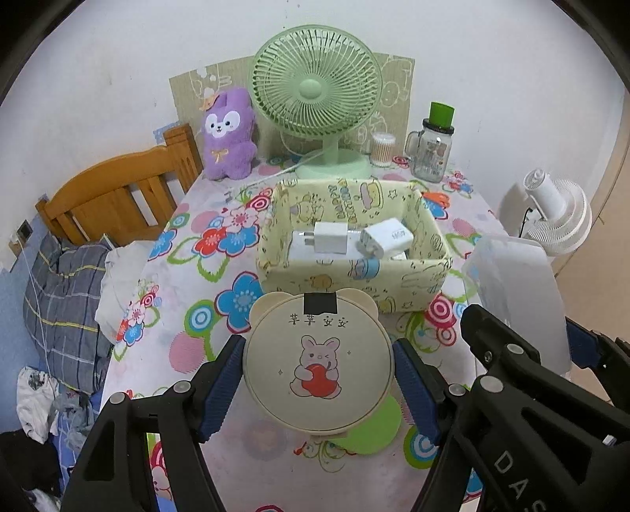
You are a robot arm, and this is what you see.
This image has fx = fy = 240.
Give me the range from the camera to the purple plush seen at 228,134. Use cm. 44 cm
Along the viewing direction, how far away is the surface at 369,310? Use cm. 13 cm
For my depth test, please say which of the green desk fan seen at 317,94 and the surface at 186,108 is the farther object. the surface at 186,108
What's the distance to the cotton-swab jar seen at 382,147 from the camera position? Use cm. 49 cm
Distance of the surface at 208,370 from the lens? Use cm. 8 cm
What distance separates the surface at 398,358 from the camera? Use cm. 11 cm
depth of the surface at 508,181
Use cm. 61 cm
